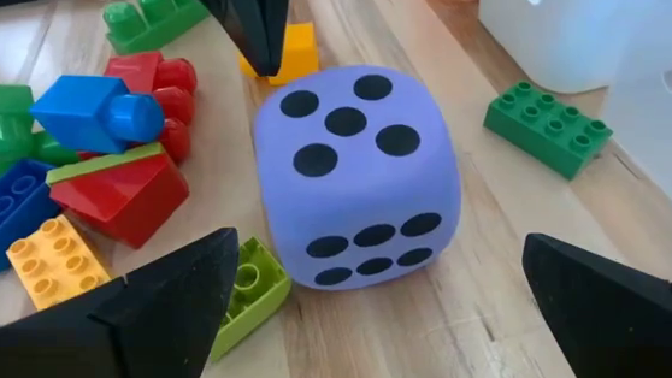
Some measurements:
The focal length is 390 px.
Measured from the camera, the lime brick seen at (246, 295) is 18.3 cm away.
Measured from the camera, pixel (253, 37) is 16.6 cm away.
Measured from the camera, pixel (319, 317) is 19.4 cm away.
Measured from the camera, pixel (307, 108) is 16.5 cm away.
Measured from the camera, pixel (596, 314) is 8.0 cm away.
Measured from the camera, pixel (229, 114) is 28.6 cm away.
